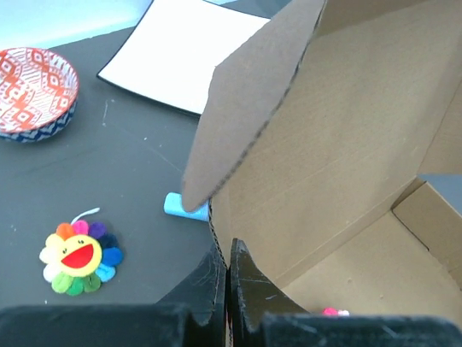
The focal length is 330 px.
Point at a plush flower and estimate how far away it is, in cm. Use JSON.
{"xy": [81, 255], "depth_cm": 31.1}
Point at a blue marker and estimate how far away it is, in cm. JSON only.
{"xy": [172, 202], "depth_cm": 34.9}
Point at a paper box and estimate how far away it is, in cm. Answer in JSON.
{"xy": [356, 97], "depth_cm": 18.1}
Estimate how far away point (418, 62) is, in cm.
19.8
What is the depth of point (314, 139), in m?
0.179
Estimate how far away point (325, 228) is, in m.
0.268
